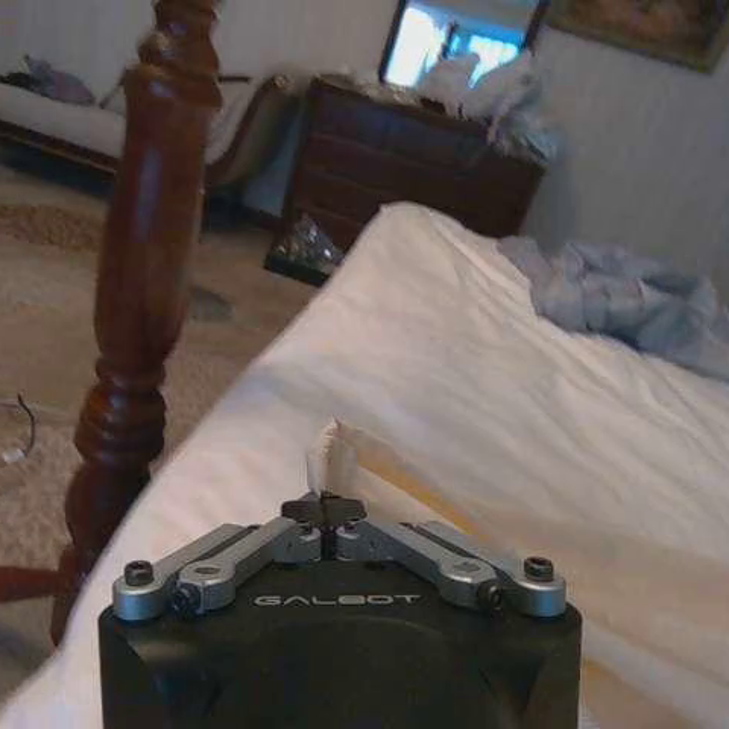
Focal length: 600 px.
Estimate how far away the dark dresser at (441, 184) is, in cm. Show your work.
Actual size ≈ 113.6 cm
Edges: (298, 155), (530, 203)
Apparent size = √((530 - 298)² + (203 - 155)²) = 237 px
Distance from the camera = focal length · actual size / apparent size = 600 · 113.6 / 237 = 287.6 cm
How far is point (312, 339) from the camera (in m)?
0.662
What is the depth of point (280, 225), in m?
3.125
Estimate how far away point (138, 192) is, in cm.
55.6
